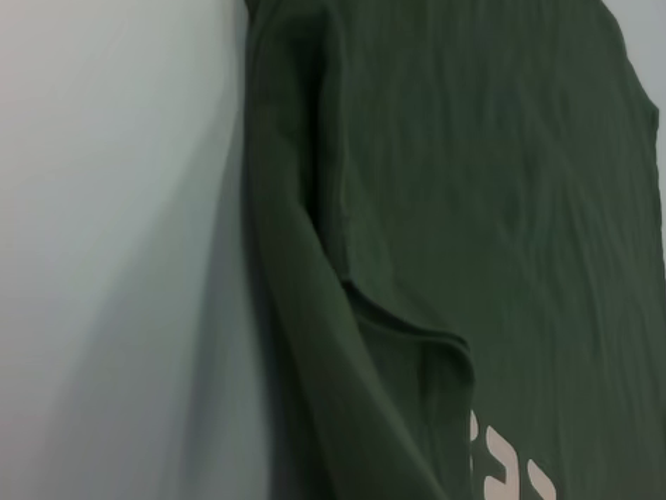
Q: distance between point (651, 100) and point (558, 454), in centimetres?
48.8 centimetres.
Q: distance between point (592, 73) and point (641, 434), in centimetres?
26.1 centimetres.
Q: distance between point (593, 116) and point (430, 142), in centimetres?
29.3 centimetres.
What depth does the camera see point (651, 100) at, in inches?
31.2 inches.
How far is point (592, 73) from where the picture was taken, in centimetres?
63.2 centimetres.
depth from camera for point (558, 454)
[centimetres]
40.3 centimetres.
